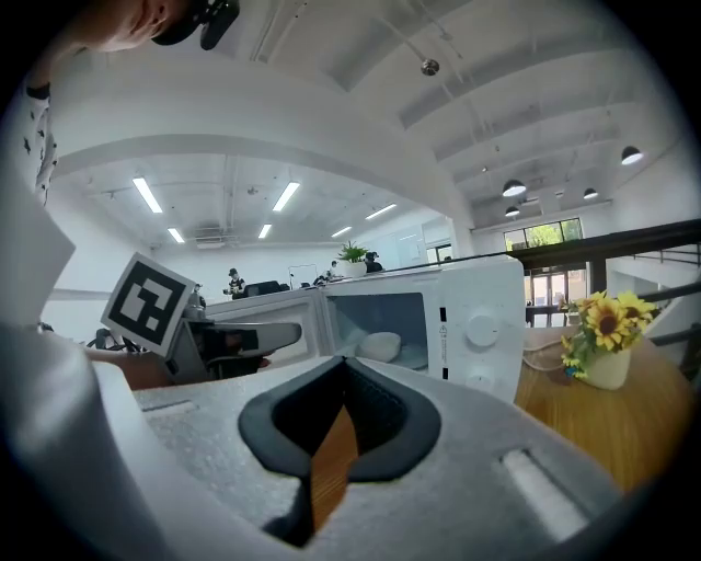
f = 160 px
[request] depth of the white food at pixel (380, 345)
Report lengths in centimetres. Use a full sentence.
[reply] The distance between the lens and the white food at pixel (380, 345) is 37.6 centimetres.
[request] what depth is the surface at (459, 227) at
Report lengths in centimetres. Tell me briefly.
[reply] The surface at (459, 227) is at a depth of 409.8 centimetres.
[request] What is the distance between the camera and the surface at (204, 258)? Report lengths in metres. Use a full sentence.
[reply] The range from the camera to the surface at (204, 258) is 4.023 metres.
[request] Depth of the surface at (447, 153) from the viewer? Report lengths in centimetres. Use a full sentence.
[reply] Along the camera's viewing axis, the surface at (447, 153) is 289.6 centimetres out.
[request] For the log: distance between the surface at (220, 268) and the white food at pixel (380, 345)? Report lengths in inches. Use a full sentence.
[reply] Taking depth into account, the surface at (220, 268) and the white food at pixel (380, 345) are 219.5 inches apart.
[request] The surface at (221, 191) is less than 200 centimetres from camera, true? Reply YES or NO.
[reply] NO
